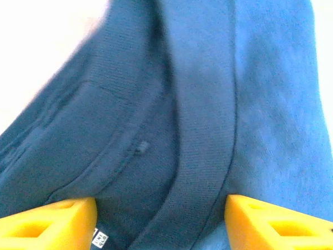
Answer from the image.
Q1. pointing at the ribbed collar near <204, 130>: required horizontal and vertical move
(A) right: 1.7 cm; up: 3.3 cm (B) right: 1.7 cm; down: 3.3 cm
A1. A

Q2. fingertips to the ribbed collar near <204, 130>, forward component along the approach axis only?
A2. 0.7 cm

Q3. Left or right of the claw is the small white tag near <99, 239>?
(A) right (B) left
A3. B

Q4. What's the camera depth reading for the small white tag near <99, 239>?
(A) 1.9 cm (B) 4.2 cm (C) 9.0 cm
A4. C

